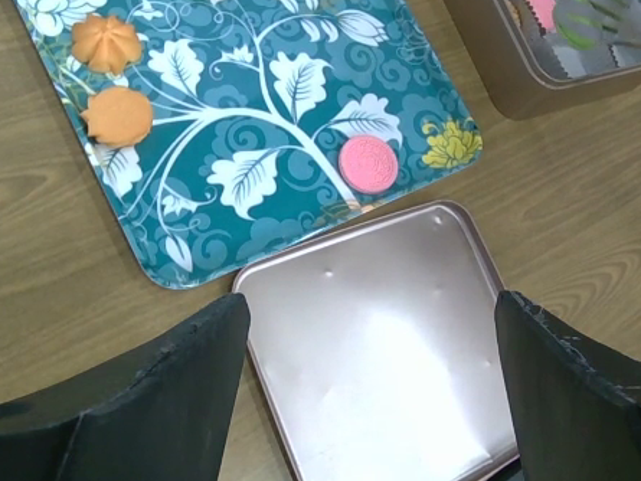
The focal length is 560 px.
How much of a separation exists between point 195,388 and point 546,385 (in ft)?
0.222

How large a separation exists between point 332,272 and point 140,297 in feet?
0.390

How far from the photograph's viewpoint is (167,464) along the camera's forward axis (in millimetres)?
97

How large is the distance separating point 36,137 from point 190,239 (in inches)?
4.30

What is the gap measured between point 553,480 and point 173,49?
1.202ft

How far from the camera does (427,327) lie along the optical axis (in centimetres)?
38.3

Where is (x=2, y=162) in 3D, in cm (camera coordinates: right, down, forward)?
(-18.4, -4.6, 34.5)

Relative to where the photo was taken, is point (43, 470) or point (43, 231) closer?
point (43, 470)

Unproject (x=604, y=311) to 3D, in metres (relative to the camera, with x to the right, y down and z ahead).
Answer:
(0.226, 0.057, 0.428)

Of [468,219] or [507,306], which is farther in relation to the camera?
[468,219]

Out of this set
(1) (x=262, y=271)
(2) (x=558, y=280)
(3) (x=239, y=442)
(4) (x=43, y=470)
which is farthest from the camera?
(2) (x=558, y=280)

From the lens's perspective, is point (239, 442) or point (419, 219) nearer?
point (239, 442)

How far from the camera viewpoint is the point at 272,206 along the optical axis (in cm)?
37.6

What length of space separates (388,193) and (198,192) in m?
0.130

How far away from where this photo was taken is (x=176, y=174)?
0.366 metres

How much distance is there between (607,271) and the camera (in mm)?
440

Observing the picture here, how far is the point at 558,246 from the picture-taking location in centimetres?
43.4

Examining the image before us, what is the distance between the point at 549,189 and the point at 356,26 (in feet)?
0.667

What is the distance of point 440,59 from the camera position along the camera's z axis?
456 millimetres

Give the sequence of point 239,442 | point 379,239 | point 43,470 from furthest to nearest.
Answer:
1. point 379,239
2. point 239,442
3. point 43,470

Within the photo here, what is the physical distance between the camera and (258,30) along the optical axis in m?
0.412

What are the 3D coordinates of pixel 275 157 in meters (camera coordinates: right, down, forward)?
(-0.029, -0.056, 0.387)

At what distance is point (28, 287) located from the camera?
0.329 m
